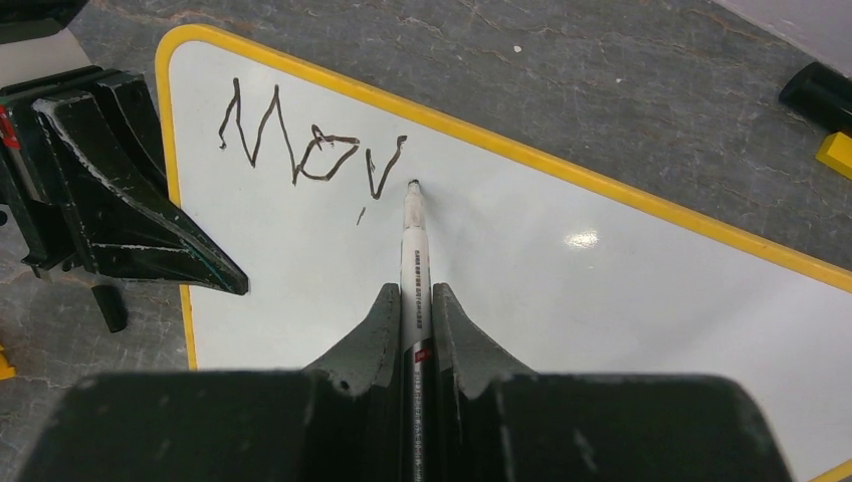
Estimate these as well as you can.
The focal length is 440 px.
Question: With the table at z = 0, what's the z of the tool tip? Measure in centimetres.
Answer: 22.0

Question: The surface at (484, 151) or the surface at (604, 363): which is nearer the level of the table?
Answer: surface at (604, 363)

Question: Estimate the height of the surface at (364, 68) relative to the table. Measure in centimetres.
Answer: 0.0

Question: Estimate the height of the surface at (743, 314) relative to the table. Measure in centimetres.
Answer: 19.7

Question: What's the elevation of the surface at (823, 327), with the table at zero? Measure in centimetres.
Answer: 20.4

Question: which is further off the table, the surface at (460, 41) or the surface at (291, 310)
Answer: surface at (291, 310)

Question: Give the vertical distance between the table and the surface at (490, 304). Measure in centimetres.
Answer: 16.3

